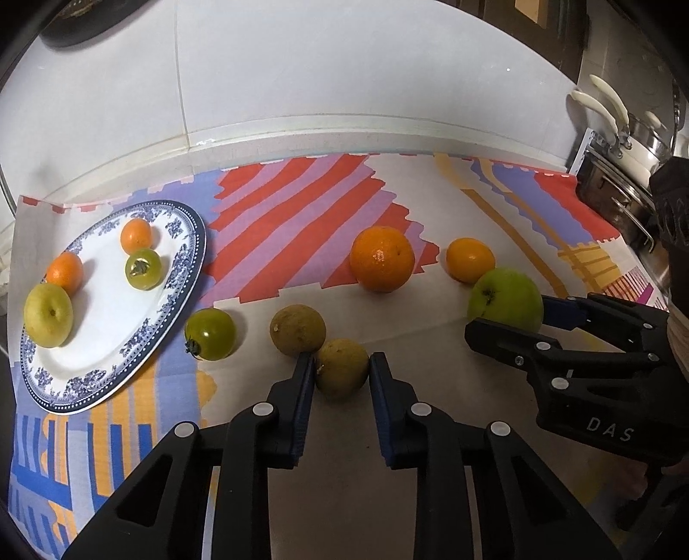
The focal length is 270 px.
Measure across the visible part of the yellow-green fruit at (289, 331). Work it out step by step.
True span ≈ 2.8 cm
Edges: (271, 337), (323, 321)
Span in the image = √((323 - 271)² + (337 - 321)²) = 54 px
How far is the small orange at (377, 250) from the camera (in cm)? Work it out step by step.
True span ≈ 4.0 cm
Edges: (367, 229), (396, 288)
Span in the image = √((396 - 367)² + (288 - 229)²) = 66 px
Depth = focal length × true span / span in the image = 270 × 4.0 / 66 = 16.4 cm
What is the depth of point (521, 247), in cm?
22.2
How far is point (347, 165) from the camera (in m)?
0.28
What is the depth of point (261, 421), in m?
0.07
